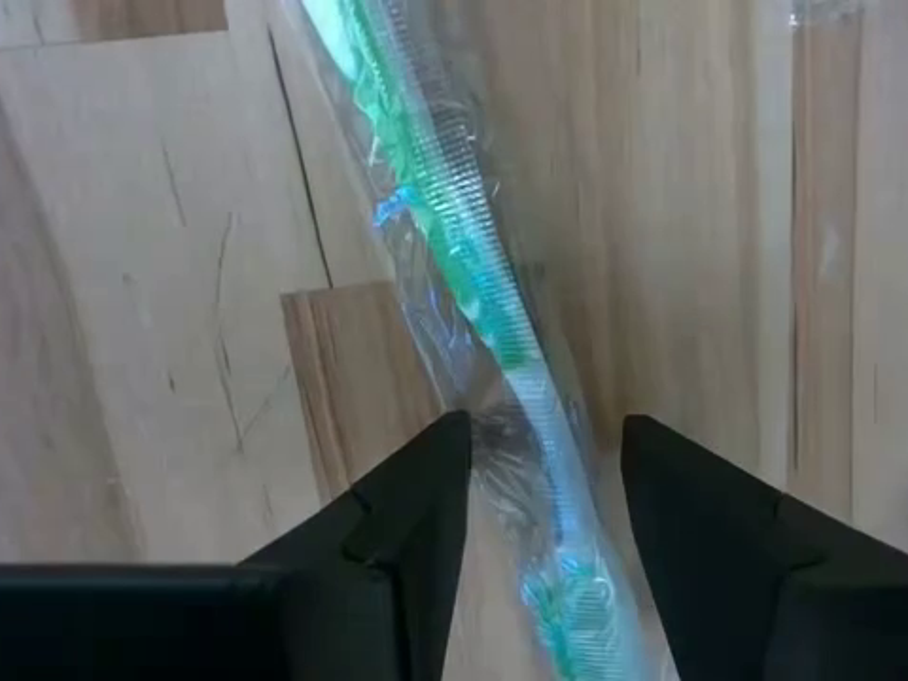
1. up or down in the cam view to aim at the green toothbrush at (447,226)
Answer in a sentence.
In the gripper's camera frame, the direction toward the green toothbrush at (447,226) is up.
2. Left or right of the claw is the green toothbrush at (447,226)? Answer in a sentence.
With respect to the fingers, the green toothbrush at (447,226) is located on the left.
